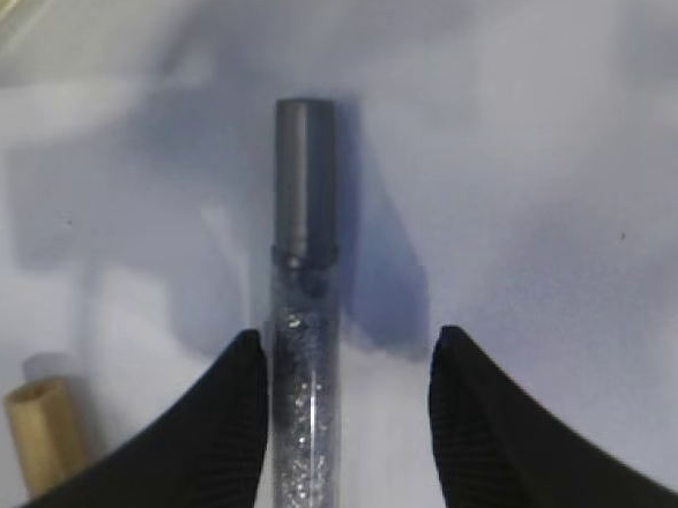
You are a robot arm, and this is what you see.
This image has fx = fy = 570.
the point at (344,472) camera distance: 13.8cm
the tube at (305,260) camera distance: 11.2cm
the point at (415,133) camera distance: 11.5cm
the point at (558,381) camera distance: 13.0cm
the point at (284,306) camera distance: 11.6cm
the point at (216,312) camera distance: 12.7cm
